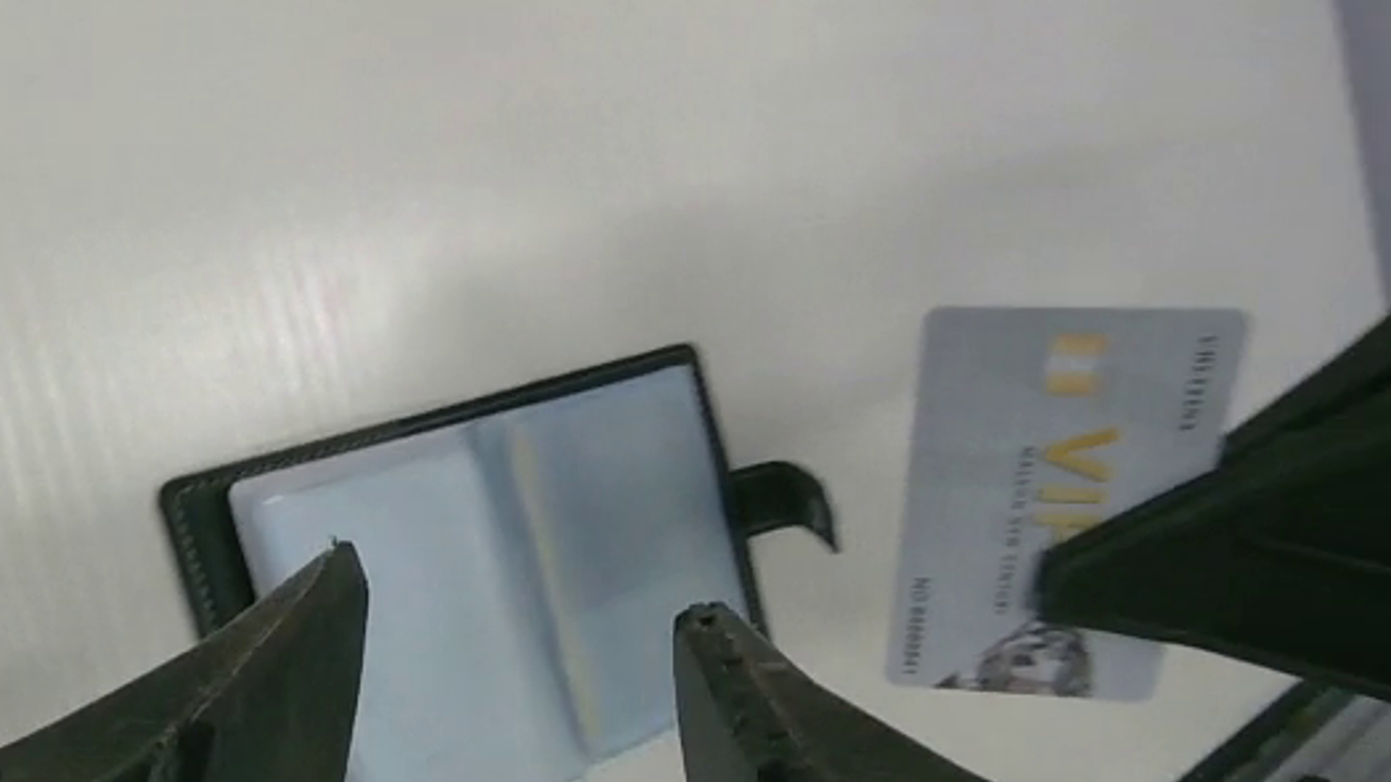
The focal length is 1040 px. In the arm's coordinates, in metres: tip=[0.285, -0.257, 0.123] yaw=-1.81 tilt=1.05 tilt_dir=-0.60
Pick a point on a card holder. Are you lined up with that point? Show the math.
Card holder: pixel (539, 528)
Where the gripper would land if lowered straight down: (293, 605)
Error right in the picture ≈ 0.060 m
Error up in the picture ≈ 0.019 m
Picture right, in the arm's axes = (cos(yaw), sin(yaw)) = (cos(-1.81), sin(-1.81)) = (-0.237, -0.972)
Picture up, in the arm's axes = (-sin(yaw), cos(yaw)) = (0.972, -0.237)
Move = error right · picture right + error up · picture up = 0.060 · (-0.237, -0.972) + 0.019 · (0.972, -0.237) = (0.004, -0.063) m
Goal = tip + move = (0.285, -0.257) + (0.004, -0.063) = (0.289, -0.320) m
Length of the move = √(0.004² + (-0.063)²) = 0.063 m
Lined up (within 0.02 m)? 0.063 ≥ 0.02, so no
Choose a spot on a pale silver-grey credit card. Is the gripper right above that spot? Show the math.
Pale silver-grey credit card: pixel (1055, 417)
Where the gripper would land if lowered straight down: (293, 605)
Error right in the picture ≈ 0.104 m
Error up in the picture ≈ 0.036 m
Picture right, in the arm's axes = (cos(yaw), sin(yaw)) = (cos(-1.81), sin(-1.81)) = (-0.237, -0.972)
Picture up, in the arm's axes = (-sin(yaw), cos(yaw)) = (0.972, -0.237)
Move = error right · picture right + error up · picture up = 0.104 · (-0.237, -0.972) + 0.036 · (0.972, -0.237) = (0.010, -0.110) m
Goal = tip + move = (0.285, -0.257) + (0.010, -0.110) = (0.295, -0.367) m
Length of the move = √(0.010² + (-0.110)²) = 0.110 m
Lined up (within 0.02 m)? 0.110 ≥ 0.02, so no
